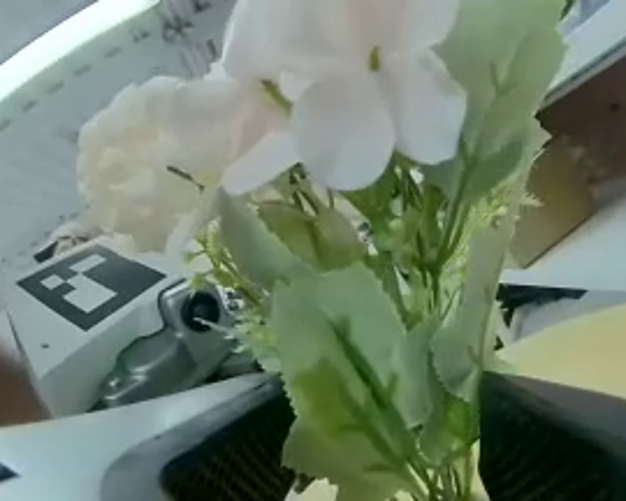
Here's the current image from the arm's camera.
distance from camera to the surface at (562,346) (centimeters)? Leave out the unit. 34.1
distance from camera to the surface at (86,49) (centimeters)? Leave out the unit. 205.4
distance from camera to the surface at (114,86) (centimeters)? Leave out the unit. 246.4
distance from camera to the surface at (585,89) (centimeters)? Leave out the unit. 90.3
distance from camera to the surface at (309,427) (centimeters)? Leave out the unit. 8.7
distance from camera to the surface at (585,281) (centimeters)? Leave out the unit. 61.3
